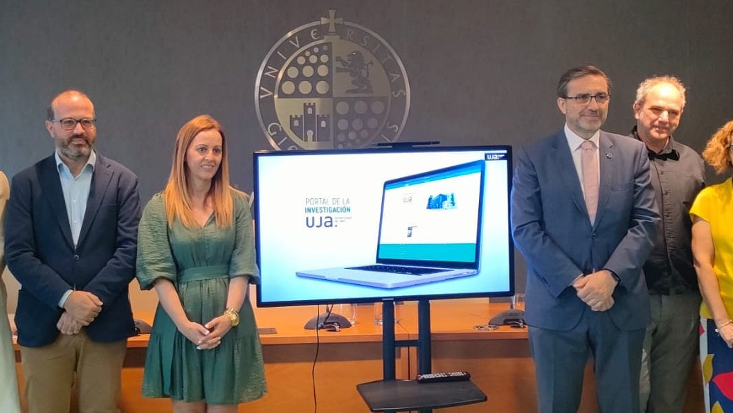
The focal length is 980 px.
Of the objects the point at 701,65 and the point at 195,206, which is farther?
the point at 701,65

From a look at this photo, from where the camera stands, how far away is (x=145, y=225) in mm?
3209

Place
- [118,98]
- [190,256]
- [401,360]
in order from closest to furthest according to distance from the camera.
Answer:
[190,256] < [401,360] < [118,98]

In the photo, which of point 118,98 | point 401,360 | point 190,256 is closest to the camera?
point 190,256

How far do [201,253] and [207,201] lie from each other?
19 centimetres

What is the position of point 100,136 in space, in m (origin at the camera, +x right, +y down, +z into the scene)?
(-1.64, -0.43, 5.95)

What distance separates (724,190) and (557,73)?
2.89m

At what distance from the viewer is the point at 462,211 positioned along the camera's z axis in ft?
11.4

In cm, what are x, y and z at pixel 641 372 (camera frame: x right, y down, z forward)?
(102, 62, 373)

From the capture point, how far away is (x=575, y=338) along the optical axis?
3385 millimetres

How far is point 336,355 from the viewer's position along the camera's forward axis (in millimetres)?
3788

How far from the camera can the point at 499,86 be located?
6318 mm

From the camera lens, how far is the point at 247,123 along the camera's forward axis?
607 centimetres

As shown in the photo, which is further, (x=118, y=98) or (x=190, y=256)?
(x=118, y=98)

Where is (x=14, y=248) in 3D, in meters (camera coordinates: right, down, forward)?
(-1.15, 0.13, 3.13)

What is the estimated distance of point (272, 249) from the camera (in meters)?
3.39

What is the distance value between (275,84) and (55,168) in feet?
9.71

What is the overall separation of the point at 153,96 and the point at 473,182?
313cm

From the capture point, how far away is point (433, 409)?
3725 millimetres

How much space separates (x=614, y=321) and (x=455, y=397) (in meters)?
0.59

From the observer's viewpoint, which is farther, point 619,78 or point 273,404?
point 619,78

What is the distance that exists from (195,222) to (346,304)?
0.86 m

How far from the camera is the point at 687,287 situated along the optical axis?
145 inches
